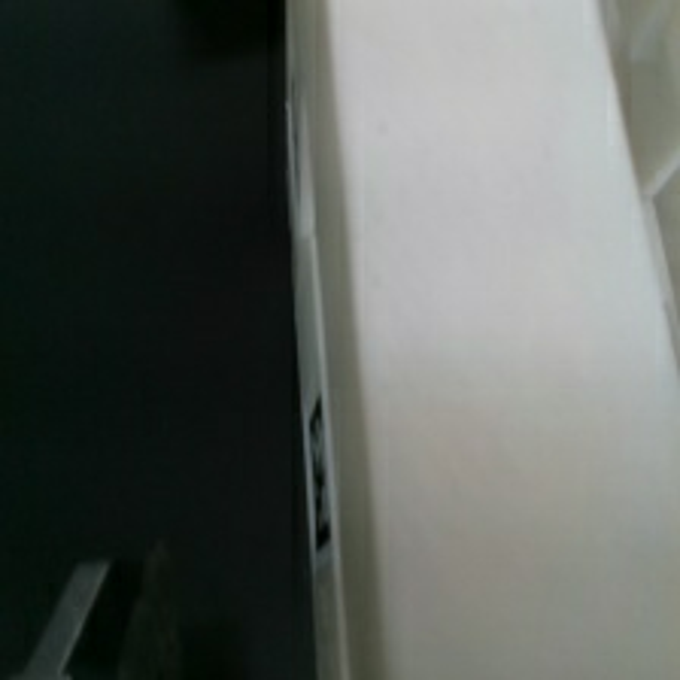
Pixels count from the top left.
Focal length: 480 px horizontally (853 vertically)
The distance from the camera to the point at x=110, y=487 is 6.4 in.
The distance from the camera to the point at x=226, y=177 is 6.2 in.
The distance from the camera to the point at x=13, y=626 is 6.6 in.
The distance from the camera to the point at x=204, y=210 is 6.2 in.
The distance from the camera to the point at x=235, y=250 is 6.3 in.
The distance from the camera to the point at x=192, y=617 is 6.9 in.
